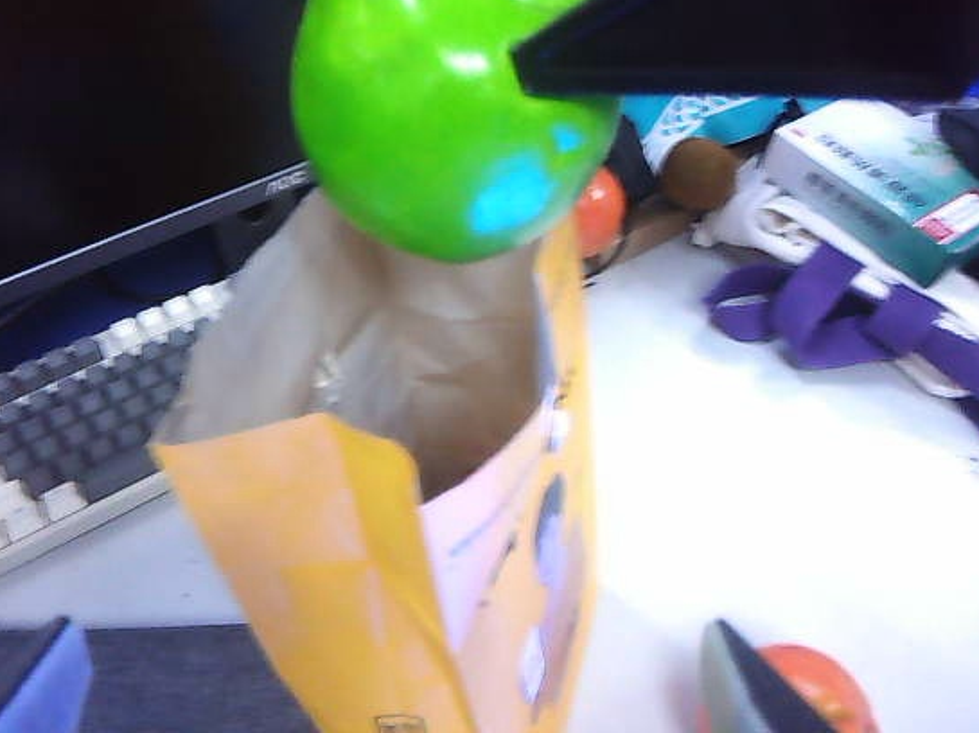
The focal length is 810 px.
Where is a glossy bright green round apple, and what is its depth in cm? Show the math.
Location: (435, 87)
Opposite edges: (294, 53), (615, 134)
Size in the image = √((615 - 294)² + (134 - 53)²) = 331 px
True size ≈ 7.7 cm
Distance from the camera = focal length × true size / size in the image = 810 × 7.7 / 331 = 18.8 cm
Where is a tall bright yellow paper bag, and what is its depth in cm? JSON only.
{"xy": [363, 590], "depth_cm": 25.4}
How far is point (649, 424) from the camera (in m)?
0.558
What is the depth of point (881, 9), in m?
0.156
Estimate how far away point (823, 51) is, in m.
0.159
